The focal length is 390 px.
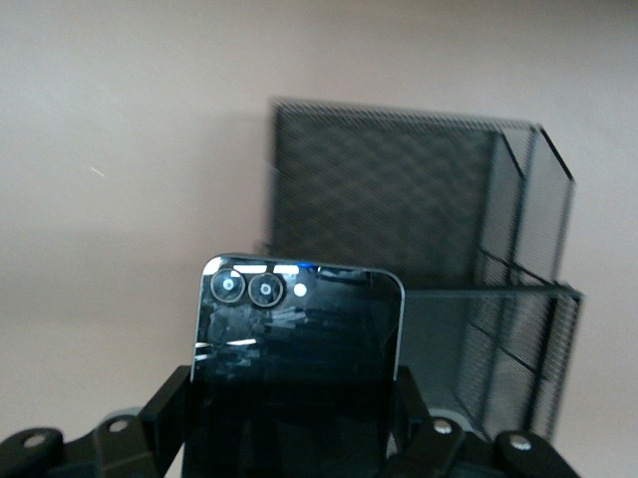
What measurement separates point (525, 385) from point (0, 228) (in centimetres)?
51.1

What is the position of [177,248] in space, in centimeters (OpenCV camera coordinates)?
(-14.6, 0.8, 39.2)

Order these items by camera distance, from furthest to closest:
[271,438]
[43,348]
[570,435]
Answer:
[570,435] > [43,348] > [271,438]

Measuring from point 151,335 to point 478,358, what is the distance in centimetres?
36.0

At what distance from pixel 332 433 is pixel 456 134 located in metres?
0.35

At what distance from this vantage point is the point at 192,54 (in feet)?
1.17

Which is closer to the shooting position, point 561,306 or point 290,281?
point 290,281

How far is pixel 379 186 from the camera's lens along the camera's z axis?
0.41 metres

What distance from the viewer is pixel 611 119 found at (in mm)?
432

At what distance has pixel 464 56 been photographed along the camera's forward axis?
393 mm

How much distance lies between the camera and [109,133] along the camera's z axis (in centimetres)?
36.0

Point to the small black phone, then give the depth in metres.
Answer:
(294, 344), 0.137 metres

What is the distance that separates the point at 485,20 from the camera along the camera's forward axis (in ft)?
1.27

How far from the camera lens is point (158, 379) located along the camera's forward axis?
0.42m

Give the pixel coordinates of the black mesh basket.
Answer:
(429, 220)

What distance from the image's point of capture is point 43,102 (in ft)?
1.14

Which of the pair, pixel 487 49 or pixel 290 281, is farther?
pixel 487 49

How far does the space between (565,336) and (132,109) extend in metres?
0.43

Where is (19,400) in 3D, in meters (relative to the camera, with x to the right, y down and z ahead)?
(-0.317, 0.169, 0.402)
